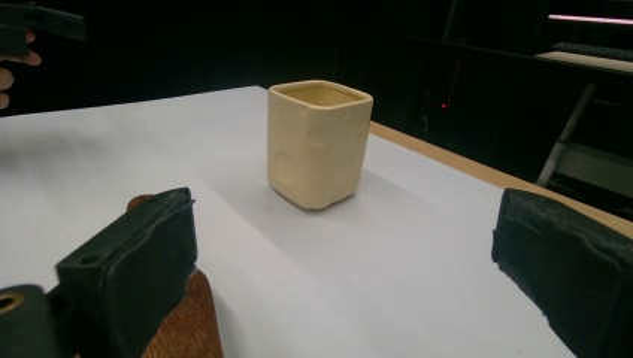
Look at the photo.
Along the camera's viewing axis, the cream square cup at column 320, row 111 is 26.9 cm out.
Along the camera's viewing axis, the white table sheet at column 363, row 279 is 25.5 cm out.
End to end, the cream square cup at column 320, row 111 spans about 13.5 cm.
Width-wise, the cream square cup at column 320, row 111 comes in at 9.6 cm.
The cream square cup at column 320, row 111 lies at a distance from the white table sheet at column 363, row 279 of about 14.0 cm.
